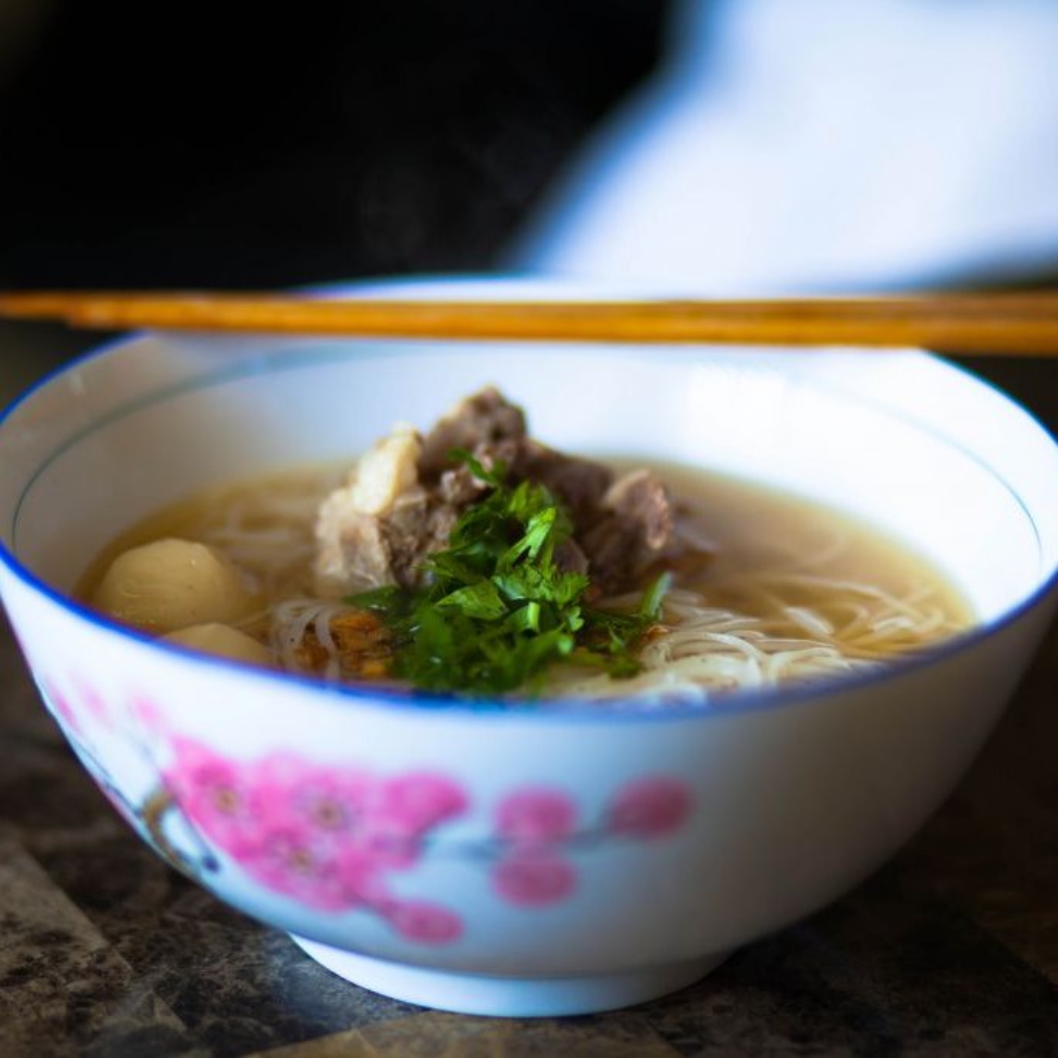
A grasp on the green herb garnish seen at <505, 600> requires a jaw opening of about 4.9 centimetres.
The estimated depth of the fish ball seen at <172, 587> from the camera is 40.1 centimetres.
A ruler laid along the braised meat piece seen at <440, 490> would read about 6.3 centimetres.
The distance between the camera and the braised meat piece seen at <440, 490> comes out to 41.6 centimetres.
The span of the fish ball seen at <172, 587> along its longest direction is 2.6 centimetres.
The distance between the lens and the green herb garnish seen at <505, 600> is 37.3 centimetres.
